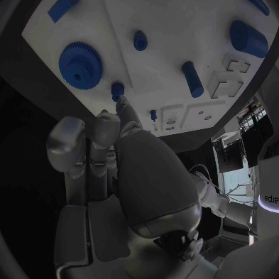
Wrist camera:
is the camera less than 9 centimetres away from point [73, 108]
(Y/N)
N
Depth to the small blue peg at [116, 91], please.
roughly 13.5 centimetres
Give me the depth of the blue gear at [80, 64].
roughly 8.6 centimetres
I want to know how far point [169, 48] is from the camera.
roughly 8.6 centimetres
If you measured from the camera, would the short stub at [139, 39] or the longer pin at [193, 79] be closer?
the short stub
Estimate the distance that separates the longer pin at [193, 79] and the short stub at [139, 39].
roughly 7.0 centimetres
